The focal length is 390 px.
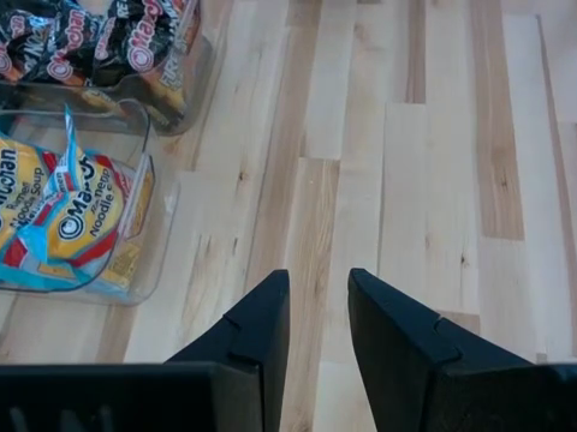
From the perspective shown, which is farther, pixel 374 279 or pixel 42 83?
pixel 42 83

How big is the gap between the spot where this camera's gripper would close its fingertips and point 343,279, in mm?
259

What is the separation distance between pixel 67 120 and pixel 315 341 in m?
0.28

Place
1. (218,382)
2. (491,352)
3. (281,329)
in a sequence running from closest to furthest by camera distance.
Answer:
(218,382) < (491,352) < (281,329)

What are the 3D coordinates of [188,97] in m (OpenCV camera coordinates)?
(-0.115, -0.135, 0.442)

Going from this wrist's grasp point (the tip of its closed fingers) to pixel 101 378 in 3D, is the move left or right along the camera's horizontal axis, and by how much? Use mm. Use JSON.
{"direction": "left", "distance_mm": 25}

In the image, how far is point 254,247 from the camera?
0.38 meters

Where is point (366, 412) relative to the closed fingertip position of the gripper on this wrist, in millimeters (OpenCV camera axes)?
(55, 140, 206)

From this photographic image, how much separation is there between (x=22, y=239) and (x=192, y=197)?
0.542 ft

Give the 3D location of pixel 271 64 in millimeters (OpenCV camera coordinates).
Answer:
(-22, -188, 481)

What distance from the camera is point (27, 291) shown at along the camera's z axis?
0.38m

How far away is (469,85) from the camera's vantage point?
0.44 m

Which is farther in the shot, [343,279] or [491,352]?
[343,279]

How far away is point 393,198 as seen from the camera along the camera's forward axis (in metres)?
0.39

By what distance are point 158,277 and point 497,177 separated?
351 millimetres

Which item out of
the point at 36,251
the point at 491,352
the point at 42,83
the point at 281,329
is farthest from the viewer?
the point at 42,83

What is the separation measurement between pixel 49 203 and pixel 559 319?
43.2cm

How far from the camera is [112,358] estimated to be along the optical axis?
349mm

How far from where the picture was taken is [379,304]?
0.08m

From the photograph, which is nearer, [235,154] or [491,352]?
[491,352]

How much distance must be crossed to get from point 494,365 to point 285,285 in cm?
4.8

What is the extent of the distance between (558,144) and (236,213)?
1.105 feet

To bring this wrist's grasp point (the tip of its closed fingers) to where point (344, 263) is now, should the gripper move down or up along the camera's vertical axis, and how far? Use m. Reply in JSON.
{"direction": "down", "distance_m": 0.025}

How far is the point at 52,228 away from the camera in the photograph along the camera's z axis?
299 mm

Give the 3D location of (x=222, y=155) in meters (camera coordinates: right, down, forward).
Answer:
(-0.073, -0.067, 0.432)

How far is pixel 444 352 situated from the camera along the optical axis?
0.202 feet

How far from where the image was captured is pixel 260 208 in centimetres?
40.0
